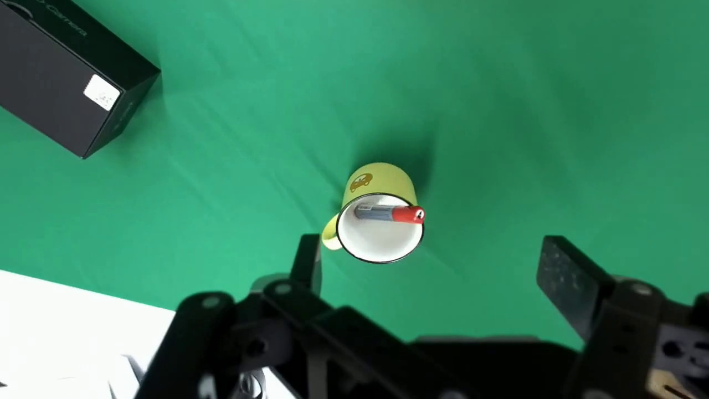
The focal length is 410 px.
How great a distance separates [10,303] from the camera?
2.193 ft

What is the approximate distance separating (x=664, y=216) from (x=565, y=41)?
0.272 m

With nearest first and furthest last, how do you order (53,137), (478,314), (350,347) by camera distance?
1. (350,347)
2. (53,137)
3. (478,314)

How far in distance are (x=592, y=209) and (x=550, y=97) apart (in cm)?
16.6

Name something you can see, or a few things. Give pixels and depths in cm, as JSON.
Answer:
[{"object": "marker", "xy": [390, 214], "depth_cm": 43.6}, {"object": "yellow cup", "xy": [385, 180], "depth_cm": 44.9}, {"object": "white worktop", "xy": [67, 327], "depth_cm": 69.5}]

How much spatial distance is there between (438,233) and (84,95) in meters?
0.427

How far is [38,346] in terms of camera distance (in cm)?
72.7

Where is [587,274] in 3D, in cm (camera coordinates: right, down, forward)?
(7.2, 2.3, 12.7)

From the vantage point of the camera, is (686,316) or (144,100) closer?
(686,316)

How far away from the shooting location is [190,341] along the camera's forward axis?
0.093m

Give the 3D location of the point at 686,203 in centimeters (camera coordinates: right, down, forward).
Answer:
(40.4, 0.2, 49.9)

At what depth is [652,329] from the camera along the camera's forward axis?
3.59 inches

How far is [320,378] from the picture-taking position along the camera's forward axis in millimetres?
99

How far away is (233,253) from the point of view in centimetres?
58.5

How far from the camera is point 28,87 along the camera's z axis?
38.8 cm

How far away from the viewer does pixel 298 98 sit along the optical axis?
1.495 feet

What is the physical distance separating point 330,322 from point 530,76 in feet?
1.369

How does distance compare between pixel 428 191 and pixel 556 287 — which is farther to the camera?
pixel 428 191
